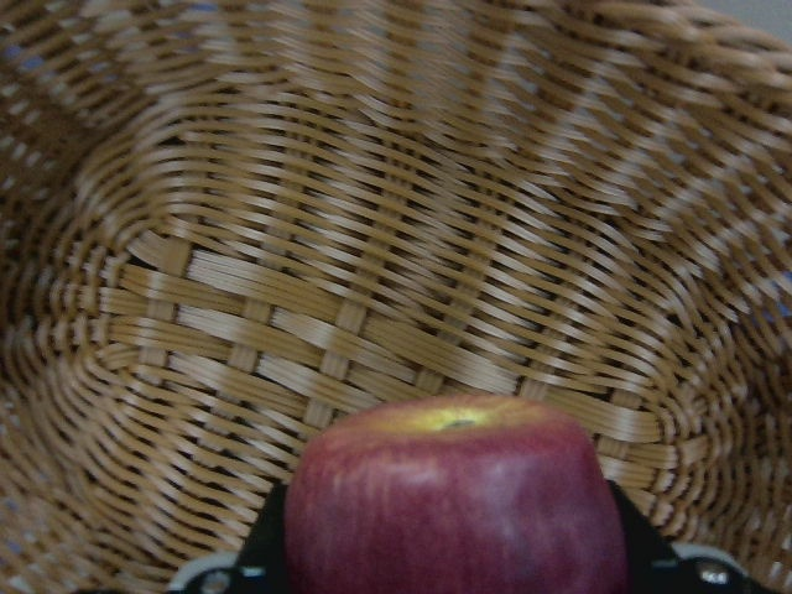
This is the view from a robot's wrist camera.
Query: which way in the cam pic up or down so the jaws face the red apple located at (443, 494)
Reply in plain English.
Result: Should be up.
